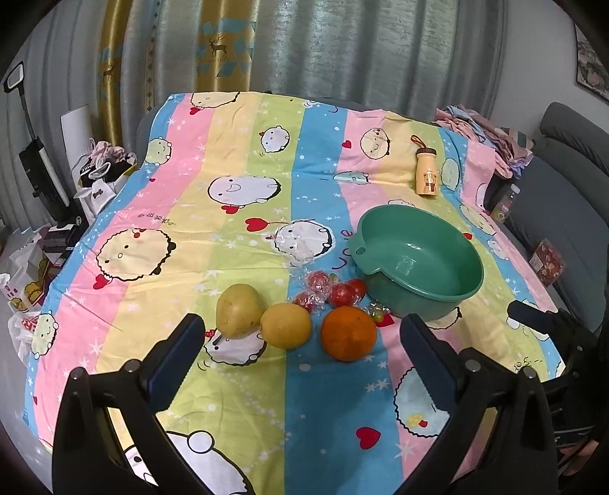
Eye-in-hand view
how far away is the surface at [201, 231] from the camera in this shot Around 382 millimeters
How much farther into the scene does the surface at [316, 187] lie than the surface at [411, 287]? Around 320 millimeters
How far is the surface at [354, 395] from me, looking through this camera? Around 209 millimeters
